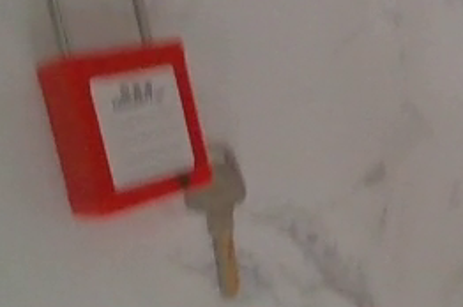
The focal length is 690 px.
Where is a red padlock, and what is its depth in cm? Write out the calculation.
Position in the image: (122, 113)
Endpoints: (37, 73), (174, 39)
Size in pixels = √((174 - 37)² + (73 - 39)²) = 141 px
Real size ≈ 3.9 cm
Distance from the camera = focal length · real size / size in pixels = 690 · 3.9 / 141 = 19.1 cm
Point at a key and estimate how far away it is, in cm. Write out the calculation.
Position in the image: (225, 193)
Endpoints: (215, 145), (215, 267)
Size in pixels = 267 - 145 = 122 px
Real size ≈ 4.2 cm
Distance from the camera = focal length · real size / size in pixels = 690 · 4.2 / 122 = 23.8 cm
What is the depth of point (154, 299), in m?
0.218
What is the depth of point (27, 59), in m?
0.195
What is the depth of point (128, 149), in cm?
19.3
